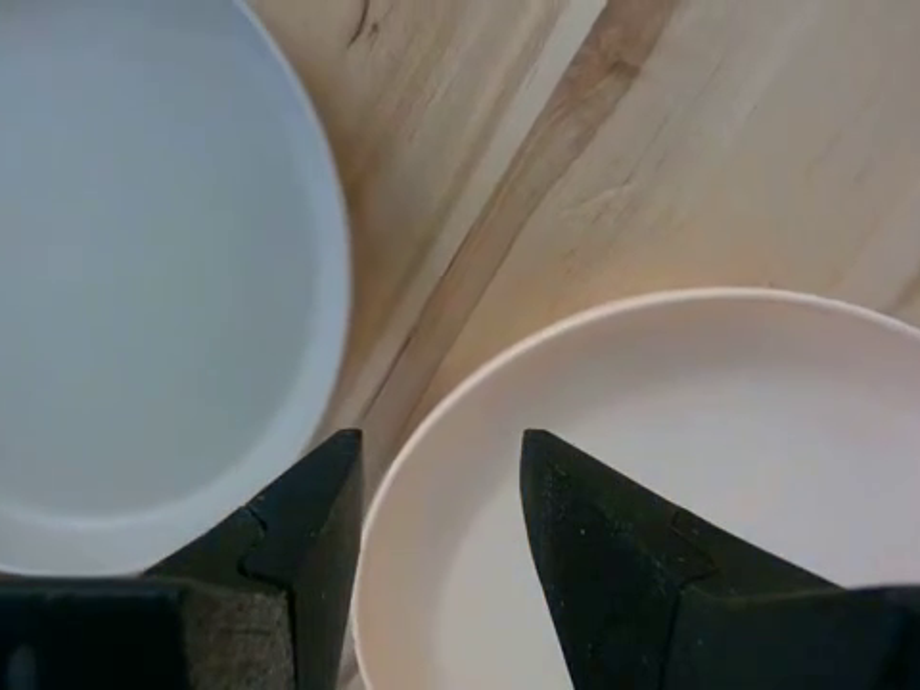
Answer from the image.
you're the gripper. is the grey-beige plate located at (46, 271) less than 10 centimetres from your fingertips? No
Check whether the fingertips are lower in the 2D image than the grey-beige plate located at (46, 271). Yes.
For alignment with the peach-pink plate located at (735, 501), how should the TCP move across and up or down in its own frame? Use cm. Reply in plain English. It's 8.7 centimetres to the right and 4.5 centimetres down in the gripper's frame.
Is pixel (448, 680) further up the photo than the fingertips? No.
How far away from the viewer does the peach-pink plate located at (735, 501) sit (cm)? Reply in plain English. Close to 17.6 centimetres.
